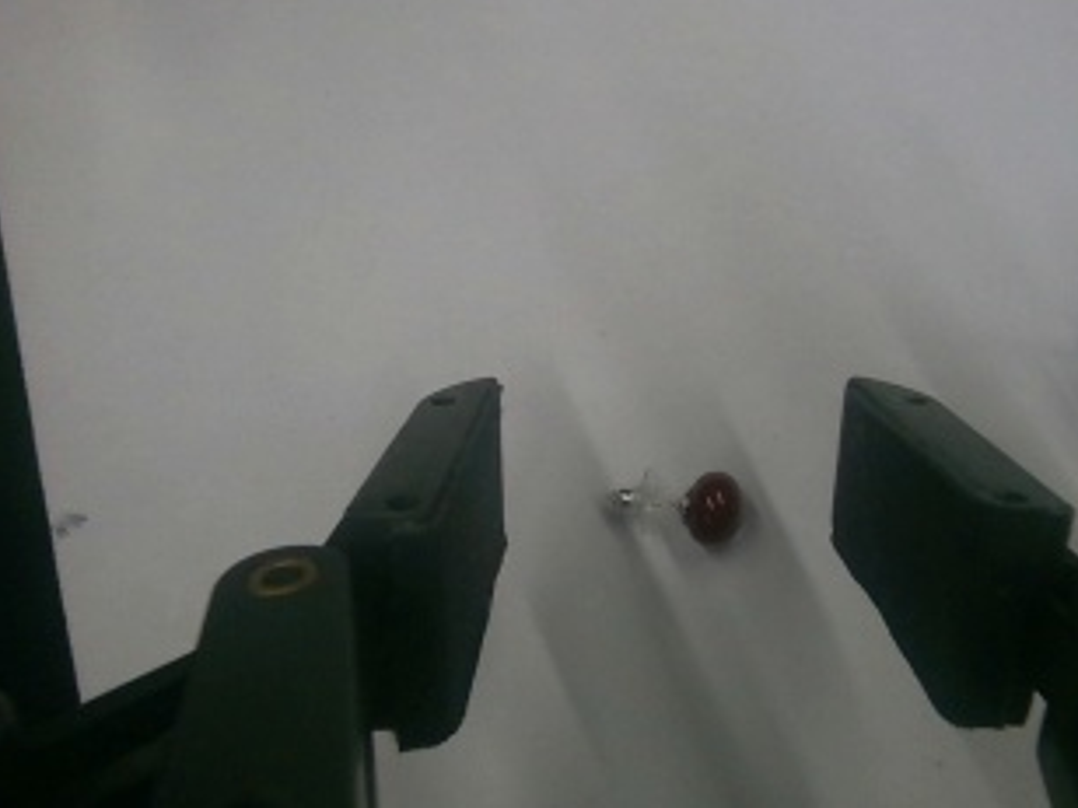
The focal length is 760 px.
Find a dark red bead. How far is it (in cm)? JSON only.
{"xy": [712, 501], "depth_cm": 11.7}
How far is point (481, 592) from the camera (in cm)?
8.5
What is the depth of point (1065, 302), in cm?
13.4
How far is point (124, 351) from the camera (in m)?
0.14
